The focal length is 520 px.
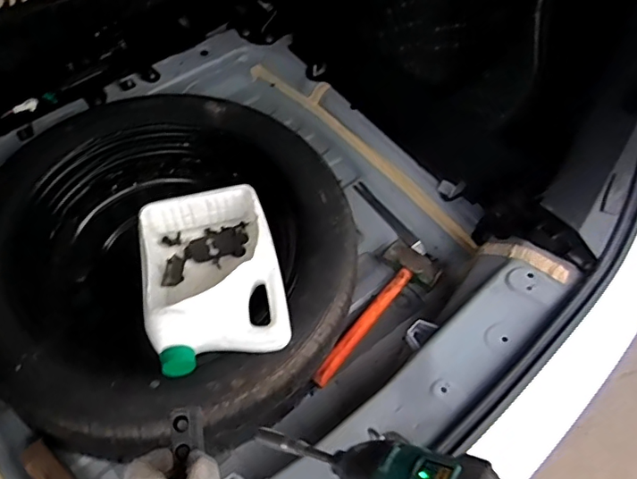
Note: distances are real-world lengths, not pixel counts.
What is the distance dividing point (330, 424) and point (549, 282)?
418 millimetres

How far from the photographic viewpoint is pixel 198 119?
992mm

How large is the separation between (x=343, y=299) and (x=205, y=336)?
0.225 metres

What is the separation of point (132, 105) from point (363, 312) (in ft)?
1.933

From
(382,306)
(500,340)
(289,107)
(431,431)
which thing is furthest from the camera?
(289,107)

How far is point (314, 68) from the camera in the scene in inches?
47.62

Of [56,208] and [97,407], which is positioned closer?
[97,407]

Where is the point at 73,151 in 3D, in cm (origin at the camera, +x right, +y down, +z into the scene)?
(-45.3, -16.2, 94.4)

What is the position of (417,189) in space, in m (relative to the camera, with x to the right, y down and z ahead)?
(0.202, -0.102, 1.090)

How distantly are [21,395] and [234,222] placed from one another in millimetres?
437

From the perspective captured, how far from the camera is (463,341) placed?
75.6cm

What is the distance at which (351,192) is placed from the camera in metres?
1.106

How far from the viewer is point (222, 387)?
0.720m

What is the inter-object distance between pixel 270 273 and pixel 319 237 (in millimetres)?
123

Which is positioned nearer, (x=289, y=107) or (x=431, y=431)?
(x=431, y=431)

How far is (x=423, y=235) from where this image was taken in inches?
41.50

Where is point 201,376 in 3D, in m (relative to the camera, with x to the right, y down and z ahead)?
(-0.167, 0.195, 0.725)

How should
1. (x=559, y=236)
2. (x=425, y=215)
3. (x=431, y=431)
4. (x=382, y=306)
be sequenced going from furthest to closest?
1. (x=425, y=215)
2. (x=382, y=306)
3. (x=559, y=236)
4. (x=431, y=431)

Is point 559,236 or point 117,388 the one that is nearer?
point 117,388

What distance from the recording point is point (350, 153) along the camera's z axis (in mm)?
1166

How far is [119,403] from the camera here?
69.2 cm

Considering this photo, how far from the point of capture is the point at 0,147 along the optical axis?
1057 millimetres

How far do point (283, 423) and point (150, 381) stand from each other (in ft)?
0.779
